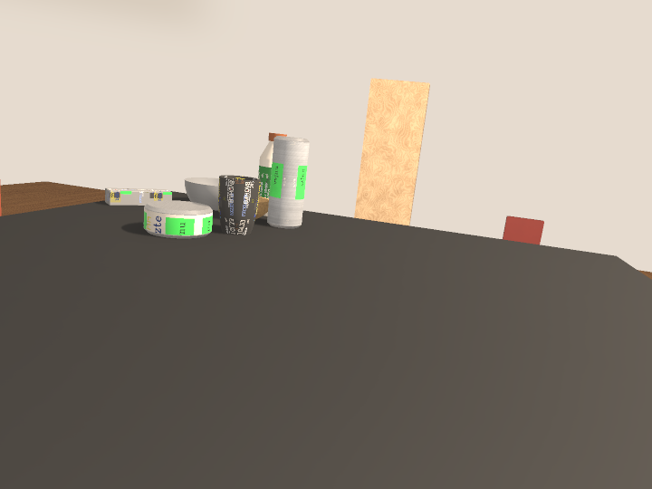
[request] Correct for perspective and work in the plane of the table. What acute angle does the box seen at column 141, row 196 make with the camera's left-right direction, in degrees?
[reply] 36°
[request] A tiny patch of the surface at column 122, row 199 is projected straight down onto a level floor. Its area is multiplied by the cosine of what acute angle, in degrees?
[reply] 90°
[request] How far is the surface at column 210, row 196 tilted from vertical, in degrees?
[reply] 18°
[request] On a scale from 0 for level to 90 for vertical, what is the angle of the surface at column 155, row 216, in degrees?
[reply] 89°
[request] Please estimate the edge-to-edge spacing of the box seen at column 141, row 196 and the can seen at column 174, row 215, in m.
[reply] 0.150 m
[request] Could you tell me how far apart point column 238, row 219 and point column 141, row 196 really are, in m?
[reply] 0.234 m
